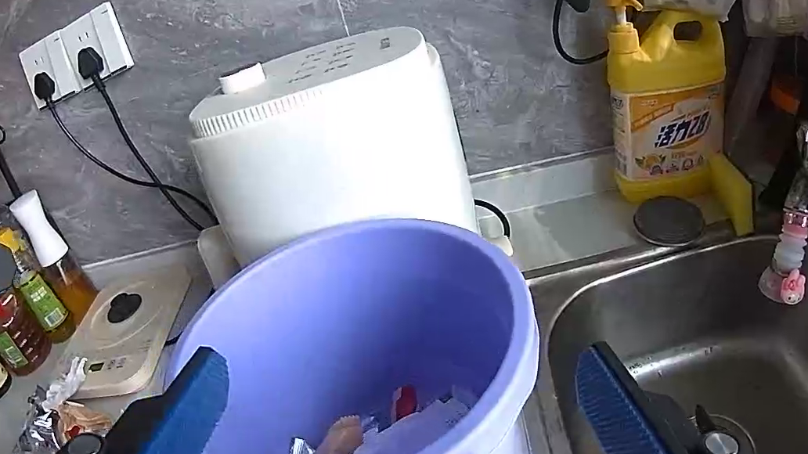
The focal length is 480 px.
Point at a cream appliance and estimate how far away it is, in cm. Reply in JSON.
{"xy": [315, 138], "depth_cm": 29.4}
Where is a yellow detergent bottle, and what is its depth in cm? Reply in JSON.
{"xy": [663, 78], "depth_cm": 42.0}
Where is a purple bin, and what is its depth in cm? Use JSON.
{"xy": [354, 311], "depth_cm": 32.5}
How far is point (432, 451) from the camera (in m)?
0.157
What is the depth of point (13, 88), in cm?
48.6
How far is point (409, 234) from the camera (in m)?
0.294
